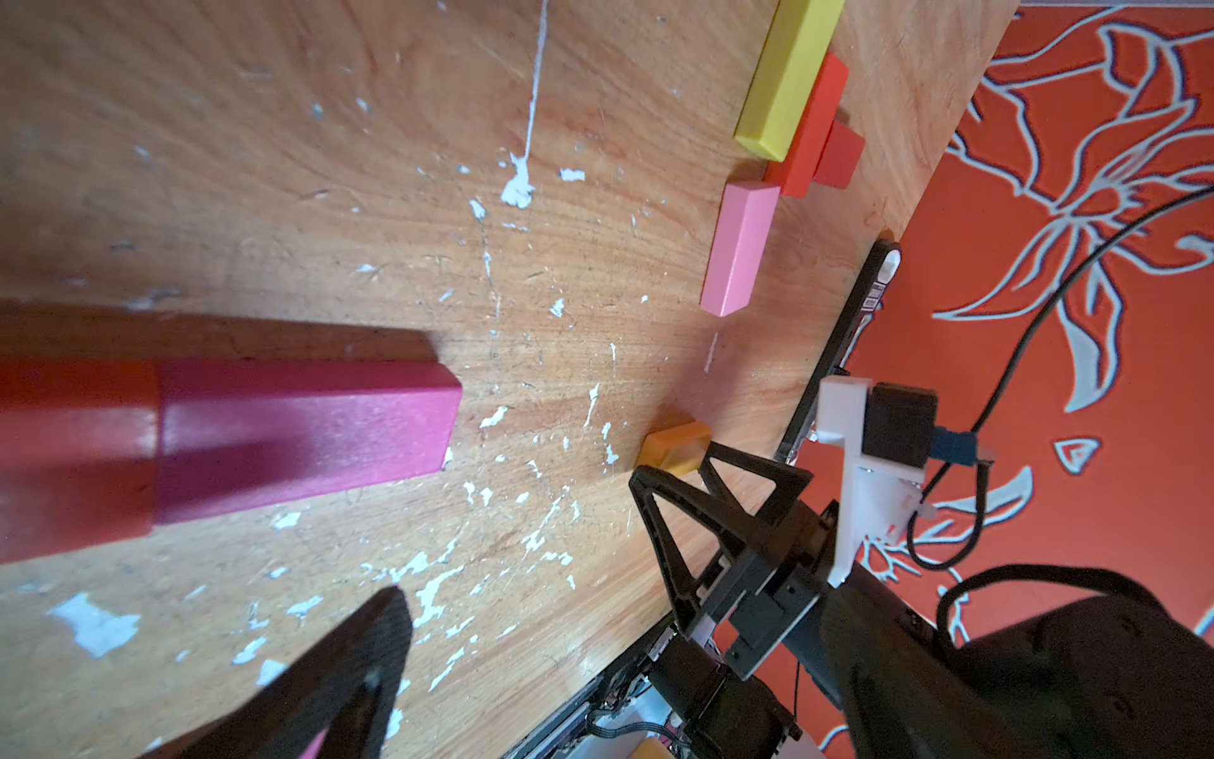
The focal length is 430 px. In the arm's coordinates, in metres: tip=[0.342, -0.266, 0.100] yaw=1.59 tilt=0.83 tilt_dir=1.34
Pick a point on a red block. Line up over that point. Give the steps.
Red block: pixel (794, 169)
Where the gripper would land: (436, 424)
Offset right in the picture ≈ 0.193 m
Offset up in the picture ≈ 0.042 m
Picture right, in the arm's axes = (cos(yaw), sin(yaw)) = (cos(1.59), sin(1.59)) = (-0.019, 1.000)
Picture up, in the arm's axes = (-sin(yaw), cos(yaw)) = (-1.000, -0.019)
Move = offset right × picture right + offset up × picture up = 0.193 × (-0.019, 1.000) + 0.042 × (-1.000, -0.019) = (-0.046, 0.192) m
Goal = tip + move = (0.342, -0.266) + (-0.046, 0.192) = (0.296, -0.074) m
Distance to move = √((-0.046)² + 0.192²) = 0.197 m
Lined up before the move (within 0.02 m)? 0.197 ≥ 0.02, so no
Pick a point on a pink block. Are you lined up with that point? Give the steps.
Pink block: pixel (275, 431)
Where the gripper would land: (436, 424)
Offset right in the picture ≈ -0.035 m
Offset up in the picture ≈ 0.033 m
Picture right, in the arm's axes = (cos(yaw), sin(yaw)) = (cos(1.59), sin(1.59)) = (-0.019, 1.000)
Picture up, in the arm's axes = (-sin(yaw), cos(yaw)) = (-1.000, -0.019)
Move = offset right × picture right + offset up × picture up = -0.035 × (-0.019, 1.000) + 0.033 × (-1.000, -0.019) = (-0.032, -0.036) m
Goal = tip + move = (0.342, -0.266) + (-0.032, -0.036) = (0.310, -0.302) m
Distance to move = √((-0.032)² + (-0.036)²) = 0.048 m
Lined up (within 0.02 m)? 0.048 ≥ 0.02, so no
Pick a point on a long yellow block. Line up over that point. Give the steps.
Long yellow block: pixel (803, 59)
Where the gripper would land: (436, 424)
Offset right in the picture ≈ 0.178 m
Offset up in the picture ≈ 0.086 m
Picture right, in the arm's axes = (cos(yaw), sin(yaw)) = (cos(1.59), sin(1.59)) = (-0.019, 1.000)
Picture up, in the arm's axes = (-sin(yaw), cos(yaw)) = (-1.000, -0.019)
Move = offset right × picture right + offset up × picture up = 0.178 × (-0.019, 1.000) + 0.086 × (-1.000, -0.019) = (-0.089, 0.176) m
Goal = tip + move = (0.342, -0.266) + (-0.089, 0.176) = (0.253, -0.090) m
Distance to move = √((-0.089)² + 0.176²) = 0.197 m
Lined up before the move (within 0.02 m)? 0.197 ≥ 0.02, so no
